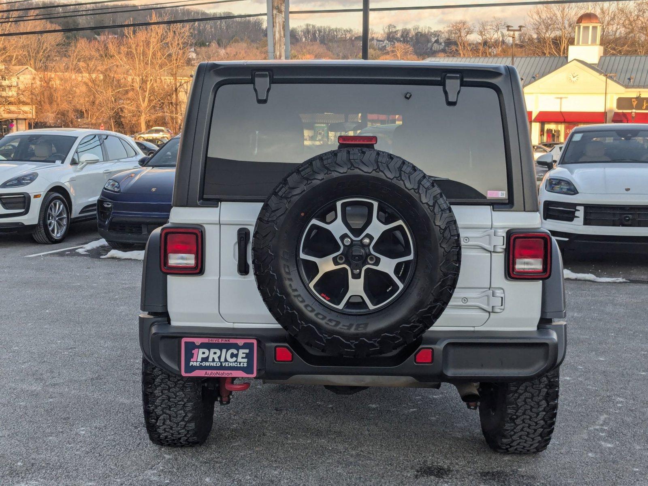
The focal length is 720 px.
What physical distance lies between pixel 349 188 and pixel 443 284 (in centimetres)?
52

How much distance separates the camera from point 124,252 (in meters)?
9.69

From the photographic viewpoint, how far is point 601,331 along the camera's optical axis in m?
6.04

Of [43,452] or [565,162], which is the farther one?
[565,162]

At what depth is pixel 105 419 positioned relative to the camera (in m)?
3.96

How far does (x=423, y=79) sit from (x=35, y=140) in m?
9.80

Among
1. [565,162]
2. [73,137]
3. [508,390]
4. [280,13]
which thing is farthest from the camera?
[280,13]

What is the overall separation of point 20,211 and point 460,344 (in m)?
8.73

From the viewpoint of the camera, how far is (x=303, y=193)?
2.77 metres

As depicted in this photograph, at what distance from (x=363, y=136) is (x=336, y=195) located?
312mm

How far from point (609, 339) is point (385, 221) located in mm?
3657

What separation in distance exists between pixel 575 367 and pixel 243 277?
9.52 ft

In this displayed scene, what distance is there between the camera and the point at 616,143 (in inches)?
376

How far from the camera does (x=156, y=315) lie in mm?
3230

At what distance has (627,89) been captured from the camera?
65.3m

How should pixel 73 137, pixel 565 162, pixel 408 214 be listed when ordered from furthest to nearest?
pixel 73 137, pixel 565 162, pixel 408 214

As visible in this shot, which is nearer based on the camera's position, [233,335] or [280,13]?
[233,335]

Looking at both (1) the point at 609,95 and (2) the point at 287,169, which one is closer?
(2) the point at 287,169

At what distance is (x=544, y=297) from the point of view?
319 centimetres

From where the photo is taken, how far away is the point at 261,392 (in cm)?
446

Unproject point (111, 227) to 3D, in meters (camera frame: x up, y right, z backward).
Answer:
(0.20, -2.78, -9.48)

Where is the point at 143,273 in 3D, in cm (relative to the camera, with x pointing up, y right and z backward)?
(-14, -80, -322)

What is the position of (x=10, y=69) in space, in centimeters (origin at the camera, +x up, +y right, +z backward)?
(1397, -2522, -5822)
